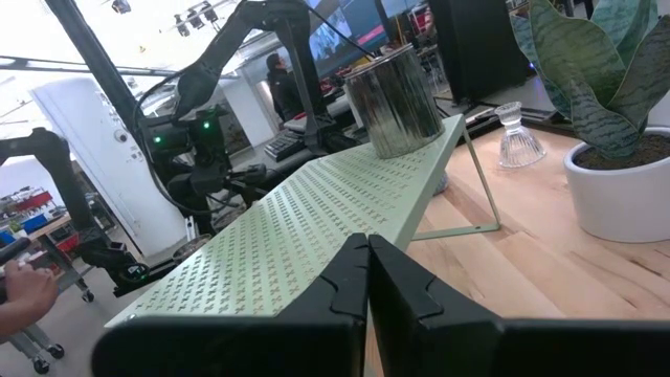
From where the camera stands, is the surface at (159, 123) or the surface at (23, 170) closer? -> The surface at (159, 123)
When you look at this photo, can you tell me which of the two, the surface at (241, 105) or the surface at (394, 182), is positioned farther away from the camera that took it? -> The surface at (241, 105)
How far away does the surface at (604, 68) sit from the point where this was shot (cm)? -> Approx. 27.0cm
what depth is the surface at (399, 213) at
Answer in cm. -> Approx. 22.9cm
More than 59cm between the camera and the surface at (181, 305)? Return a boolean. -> False
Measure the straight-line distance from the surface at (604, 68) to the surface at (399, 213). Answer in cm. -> Approx. 21.1cm
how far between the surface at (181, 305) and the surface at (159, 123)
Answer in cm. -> Approx. 44.7cm
